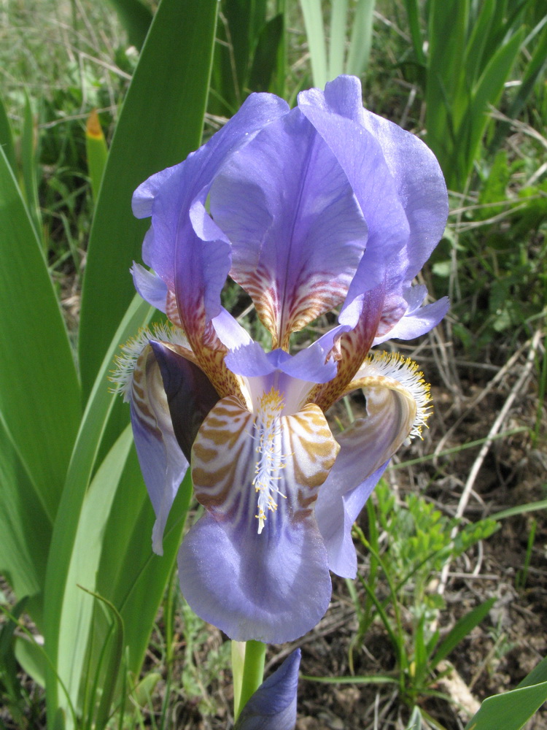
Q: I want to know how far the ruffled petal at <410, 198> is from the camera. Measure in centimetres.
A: 18.9 cm
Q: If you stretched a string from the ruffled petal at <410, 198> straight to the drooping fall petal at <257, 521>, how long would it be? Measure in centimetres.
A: 6.7 cm
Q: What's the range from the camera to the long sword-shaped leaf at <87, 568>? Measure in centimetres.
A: 23.6 cm
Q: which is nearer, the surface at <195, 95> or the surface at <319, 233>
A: The surface at <319, 233>
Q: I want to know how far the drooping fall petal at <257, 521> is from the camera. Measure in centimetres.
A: 17.8 cm
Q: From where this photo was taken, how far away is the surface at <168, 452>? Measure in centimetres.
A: 20.3 cm
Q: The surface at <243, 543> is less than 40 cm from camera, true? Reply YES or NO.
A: YES
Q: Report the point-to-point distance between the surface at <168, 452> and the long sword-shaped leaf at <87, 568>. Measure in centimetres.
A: 5.1 cm
